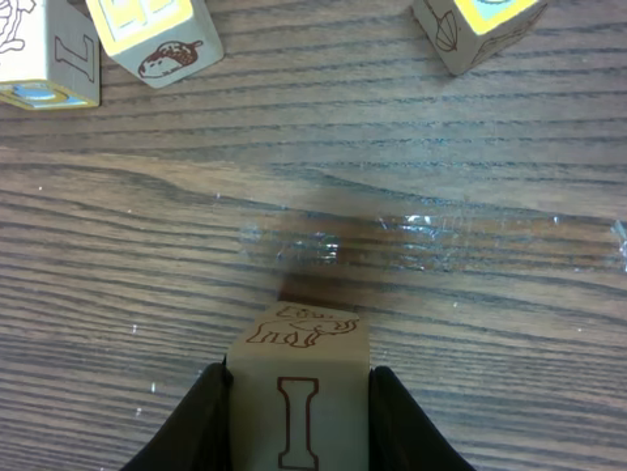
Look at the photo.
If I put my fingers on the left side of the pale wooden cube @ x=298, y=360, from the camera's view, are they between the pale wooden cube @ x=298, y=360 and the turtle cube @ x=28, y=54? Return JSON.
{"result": "yes"}
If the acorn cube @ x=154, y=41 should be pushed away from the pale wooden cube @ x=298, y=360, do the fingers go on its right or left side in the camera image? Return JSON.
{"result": "right"}
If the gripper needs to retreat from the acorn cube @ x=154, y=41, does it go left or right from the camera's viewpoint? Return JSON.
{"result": "right"}
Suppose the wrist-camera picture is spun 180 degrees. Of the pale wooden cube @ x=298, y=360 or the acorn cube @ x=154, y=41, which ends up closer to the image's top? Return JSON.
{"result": "the pale wooden cube"}
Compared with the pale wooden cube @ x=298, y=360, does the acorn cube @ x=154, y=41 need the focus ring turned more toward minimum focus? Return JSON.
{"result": "no"}
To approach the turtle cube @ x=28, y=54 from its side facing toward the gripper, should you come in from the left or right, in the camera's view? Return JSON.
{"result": "right"}
